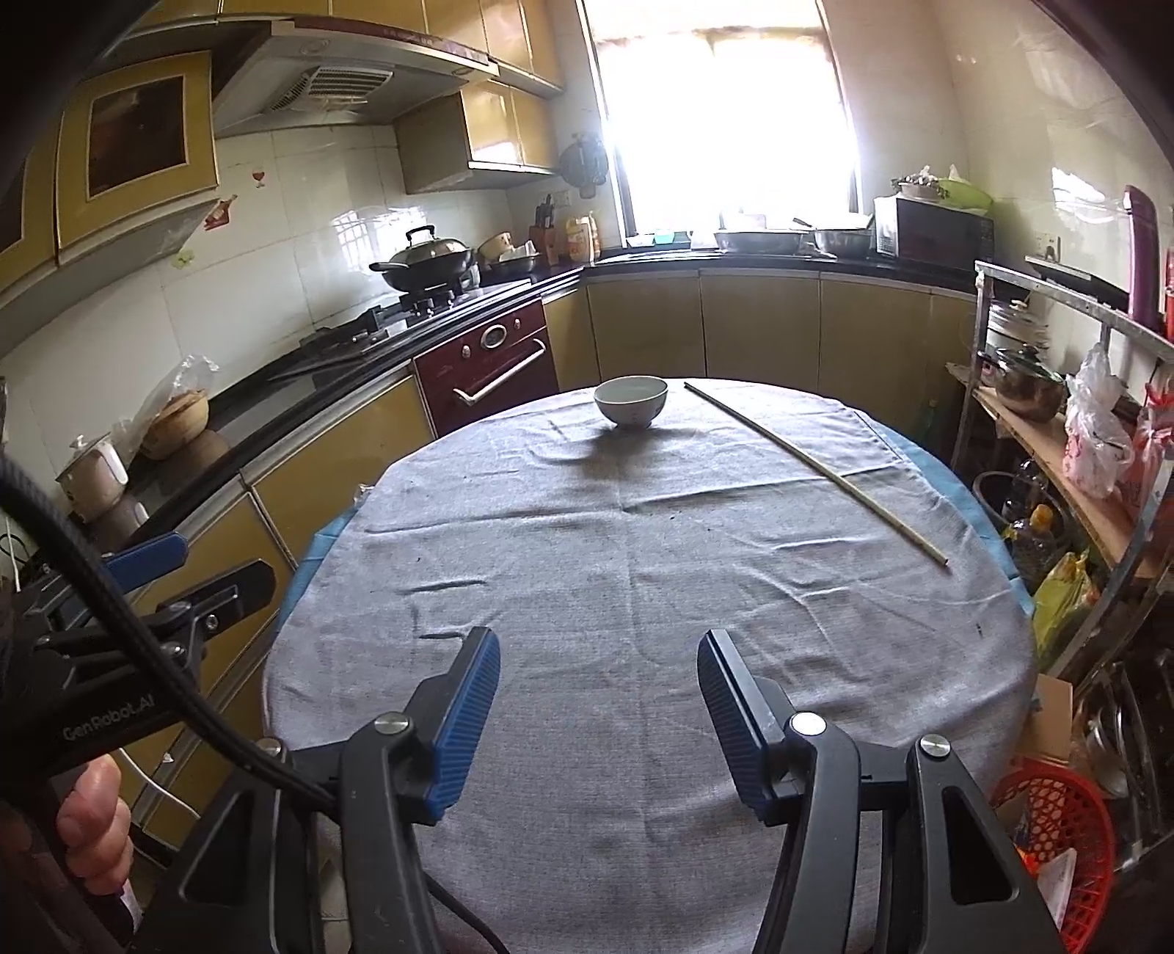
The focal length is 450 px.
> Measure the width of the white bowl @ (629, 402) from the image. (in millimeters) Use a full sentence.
The estimated width of the white bowl @ (629, 402) is 99 millimeters.
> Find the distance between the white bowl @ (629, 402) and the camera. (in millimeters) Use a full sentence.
From where the picture was taken, the white bowl @ (629, 402) is about 624 millimeters away.
